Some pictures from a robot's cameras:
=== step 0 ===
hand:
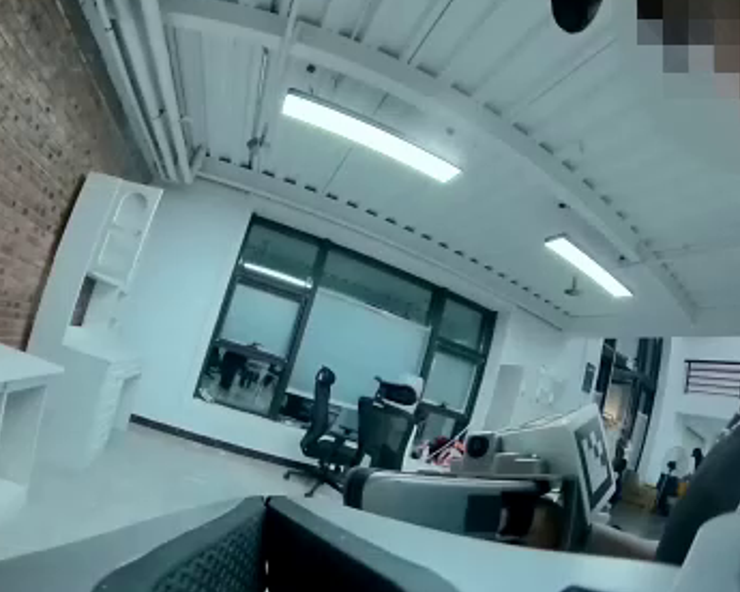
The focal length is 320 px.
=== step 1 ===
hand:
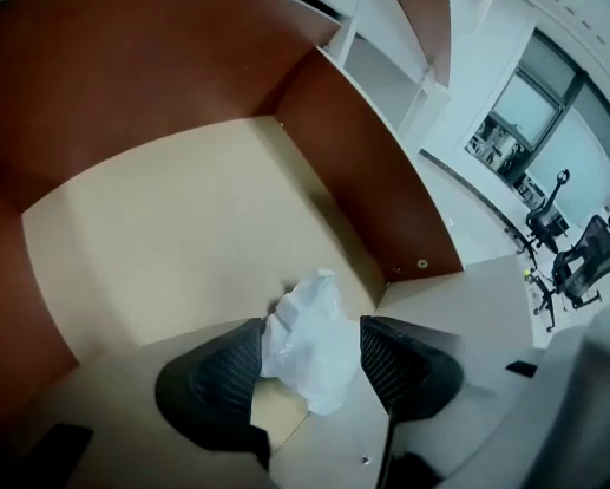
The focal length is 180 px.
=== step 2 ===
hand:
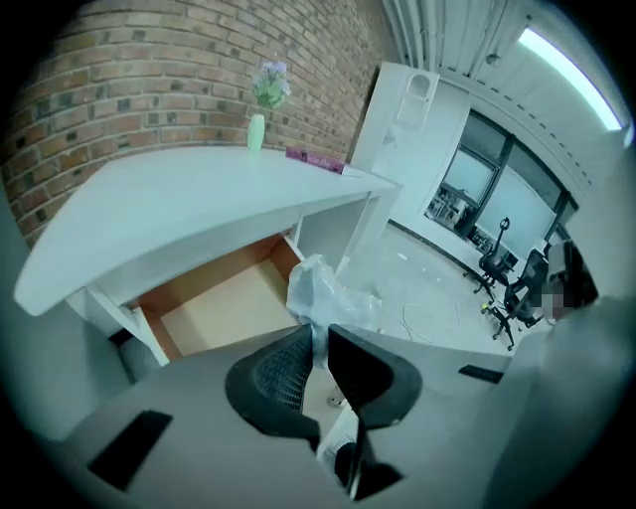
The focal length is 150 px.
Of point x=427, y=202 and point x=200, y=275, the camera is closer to point x=200, y=275.
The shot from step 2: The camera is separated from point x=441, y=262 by 6.8 feet.
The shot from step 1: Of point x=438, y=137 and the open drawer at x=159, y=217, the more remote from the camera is point x=438, y=137.
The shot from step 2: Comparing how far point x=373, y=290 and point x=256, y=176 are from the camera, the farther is point x=373, y=290.
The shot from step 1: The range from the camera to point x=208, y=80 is 0.3 feet.
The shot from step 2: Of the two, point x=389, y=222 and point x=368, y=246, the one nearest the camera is point x=368, y=246.
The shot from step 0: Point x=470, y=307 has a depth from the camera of 16.0 feet.
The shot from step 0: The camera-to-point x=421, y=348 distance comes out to 14.7 feet.
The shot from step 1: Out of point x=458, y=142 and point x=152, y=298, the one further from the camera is point x=458, y=142.
